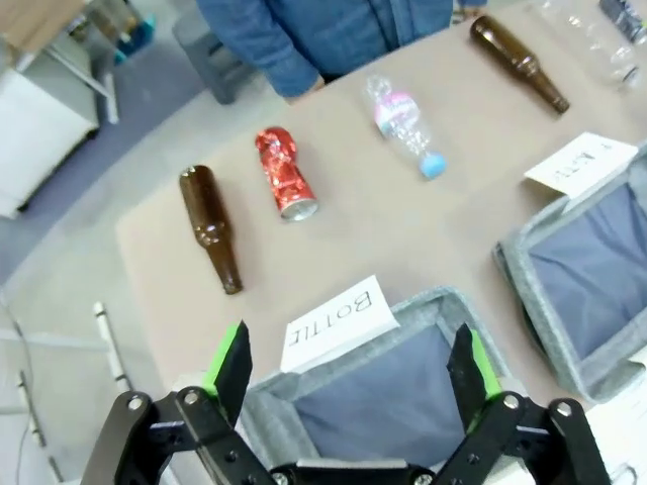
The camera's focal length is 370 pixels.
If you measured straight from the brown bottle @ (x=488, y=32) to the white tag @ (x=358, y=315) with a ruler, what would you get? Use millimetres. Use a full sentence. A string stretched from the brown bottle @ (x=488, y=32) to the white tag @ (x=358, y=315) would measure 457 millimetres.
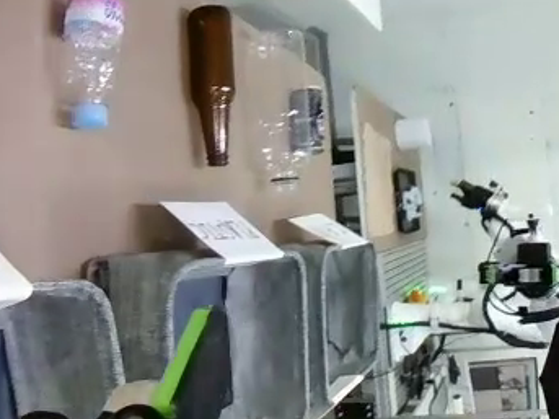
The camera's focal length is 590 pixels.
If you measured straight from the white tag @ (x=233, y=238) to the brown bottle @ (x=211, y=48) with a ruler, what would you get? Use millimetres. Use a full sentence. A string stretched from the white tag @ (x=233, y=238) to the brown bottle @ (x=211, y=48) would measure 239 millimetres.
